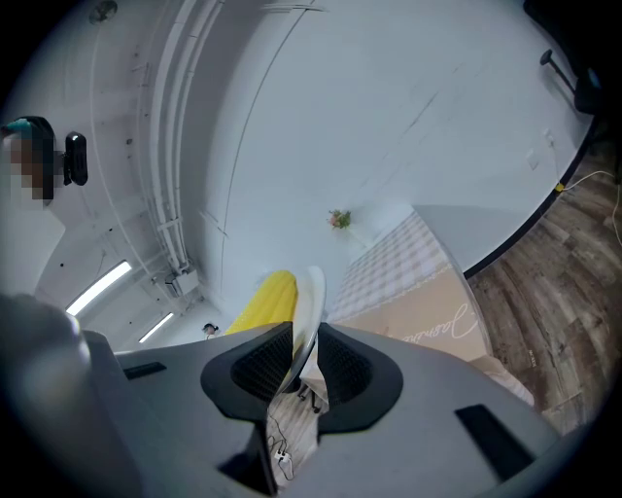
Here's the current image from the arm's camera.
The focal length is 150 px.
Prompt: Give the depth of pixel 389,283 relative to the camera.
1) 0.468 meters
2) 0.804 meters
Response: 1

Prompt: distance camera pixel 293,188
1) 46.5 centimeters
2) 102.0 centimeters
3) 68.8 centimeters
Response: 2

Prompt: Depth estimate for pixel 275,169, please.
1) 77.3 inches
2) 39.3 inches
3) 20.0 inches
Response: 2

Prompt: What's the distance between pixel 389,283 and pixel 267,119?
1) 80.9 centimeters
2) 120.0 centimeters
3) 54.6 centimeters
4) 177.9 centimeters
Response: 2

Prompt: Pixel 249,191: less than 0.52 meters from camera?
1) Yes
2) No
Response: 2

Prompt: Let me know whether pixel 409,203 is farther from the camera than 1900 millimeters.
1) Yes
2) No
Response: 2

